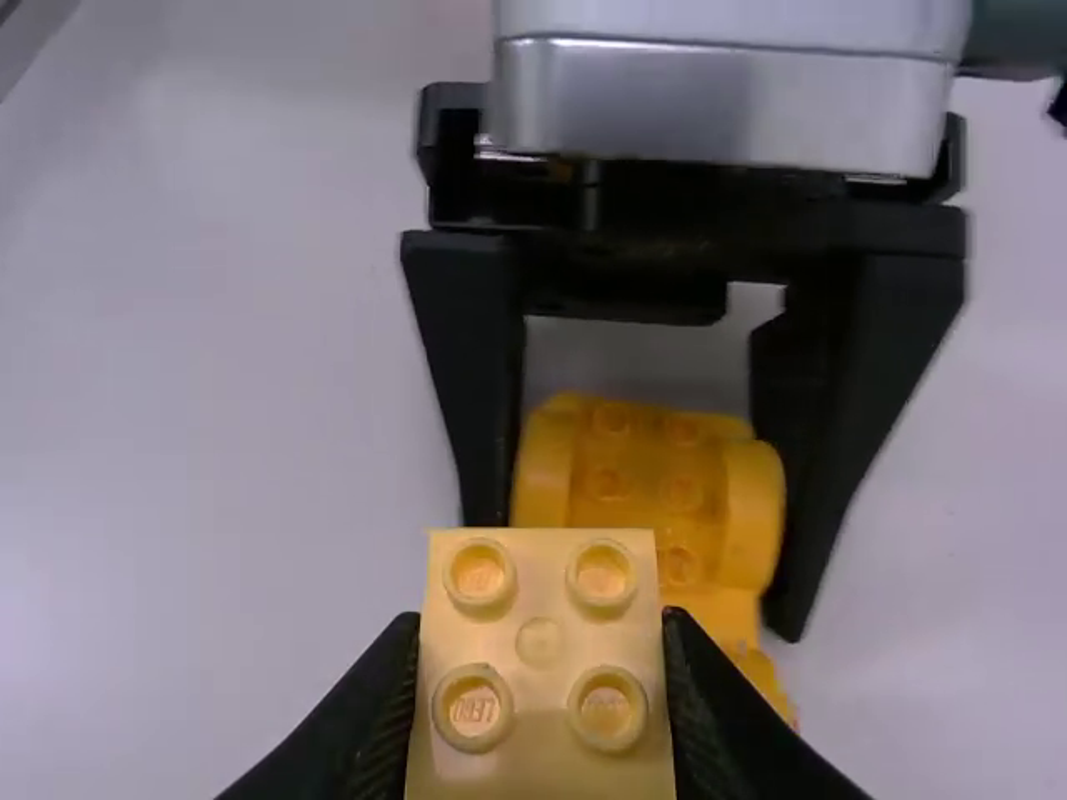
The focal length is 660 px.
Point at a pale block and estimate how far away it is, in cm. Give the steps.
Location: (539, 700)
Edge pixels: (419, 663), (664, 663)
Size in pixels = 664 - 419 = 245 px
True size ≈ 3.2 cm
Depth = focal length × true size / size in pixels = 660 × 3.2 / 245 = 8.6 cm
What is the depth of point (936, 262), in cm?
11.2
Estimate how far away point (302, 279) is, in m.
0.206
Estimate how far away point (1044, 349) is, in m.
0.194
